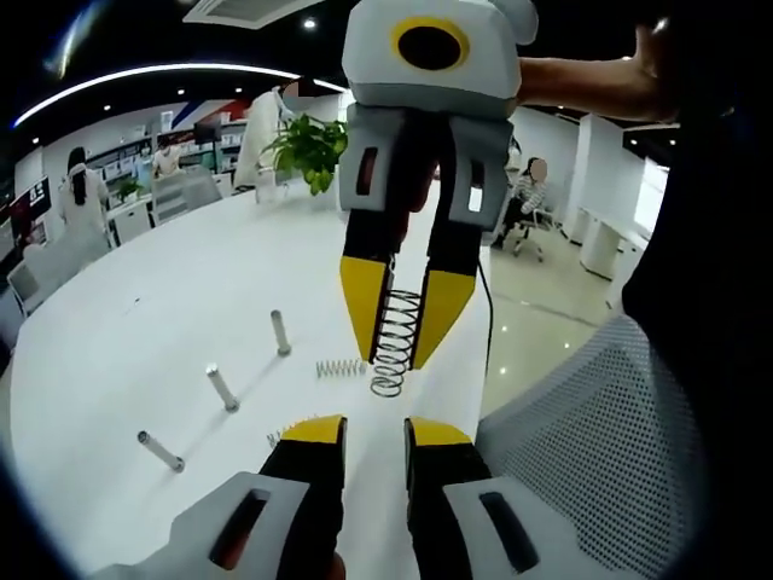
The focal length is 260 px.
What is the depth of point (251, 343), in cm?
28.9
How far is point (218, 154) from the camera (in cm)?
297.7
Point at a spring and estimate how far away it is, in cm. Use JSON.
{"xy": [350, 367], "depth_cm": 27.3}
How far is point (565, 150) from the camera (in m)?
3.42
